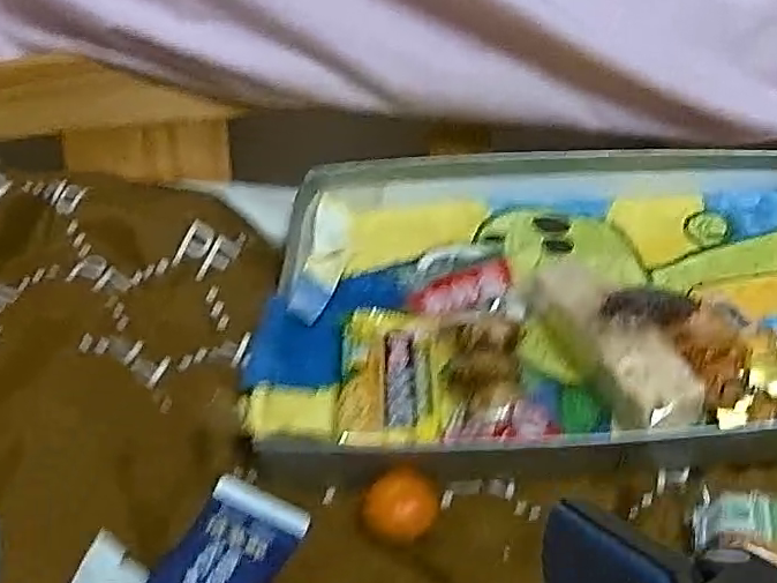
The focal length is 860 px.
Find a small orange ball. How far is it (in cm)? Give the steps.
Position in the image: (401, 505)
Edges: (375, 480), (426, 531)
Apparent size = √((426 - 375)² + (531 - 480)²) = 72 px
Physical size ≈ 3.3 cm
Distance = focal length × physical size / apparent size = 860 × 3.3 / 72 = 39.4 cm
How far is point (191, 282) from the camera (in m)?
0.503
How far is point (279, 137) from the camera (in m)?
0.612
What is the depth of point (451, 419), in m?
0.416
